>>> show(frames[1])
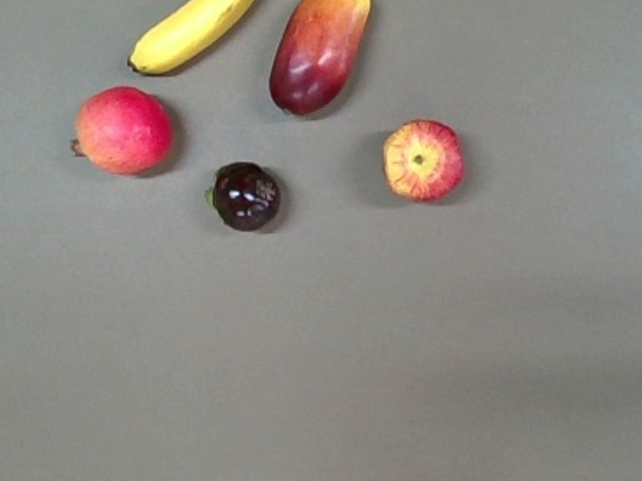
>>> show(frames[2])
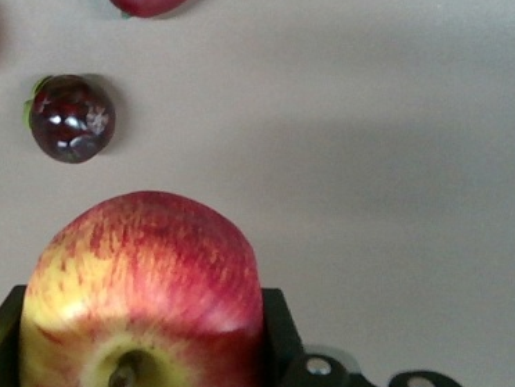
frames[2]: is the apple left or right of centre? left
